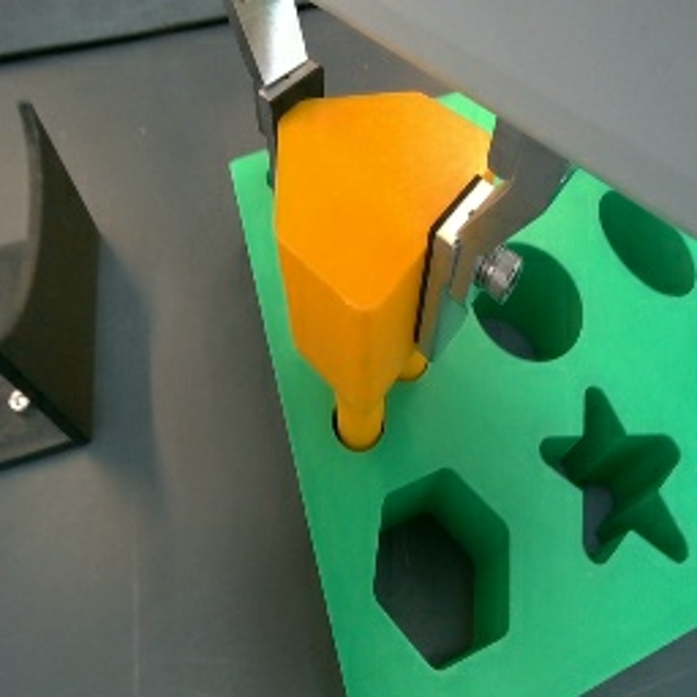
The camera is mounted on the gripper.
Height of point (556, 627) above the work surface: 50 mm
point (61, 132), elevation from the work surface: 0 mm
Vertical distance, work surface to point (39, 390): 45 mm
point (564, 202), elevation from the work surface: 49 mm
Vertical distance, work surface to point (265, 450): 0 mm
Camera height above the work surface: 208 mm
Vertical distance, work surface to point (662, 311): 50 mm
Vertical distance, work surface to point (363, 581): 50 mm
